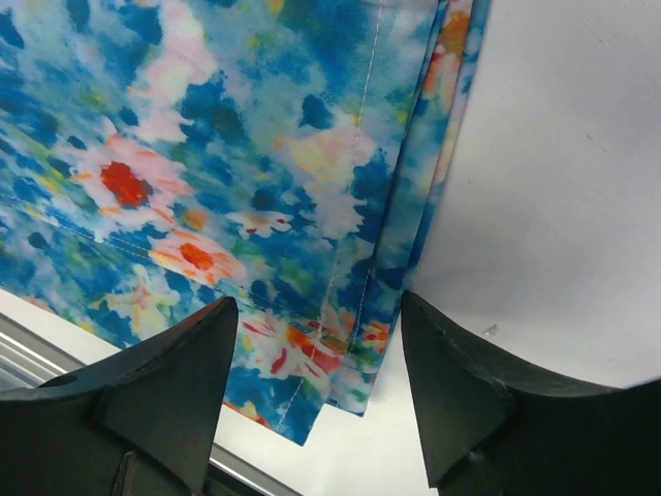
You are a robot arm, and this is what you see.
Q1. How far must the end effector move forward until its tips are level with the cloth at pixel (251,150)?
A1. Around 0.8 in.

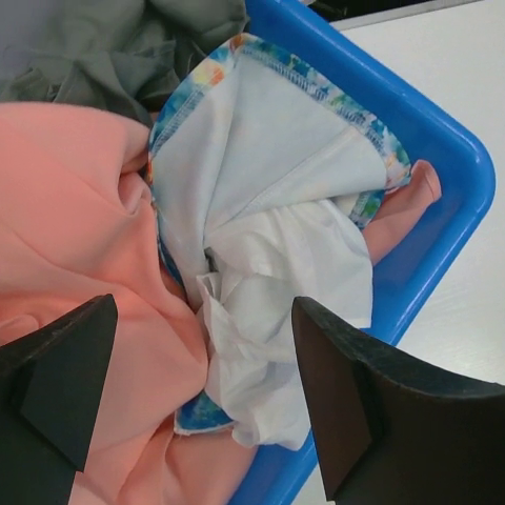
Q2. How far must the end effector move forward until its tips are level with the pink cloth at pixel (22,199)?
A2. Around 3.0 in.

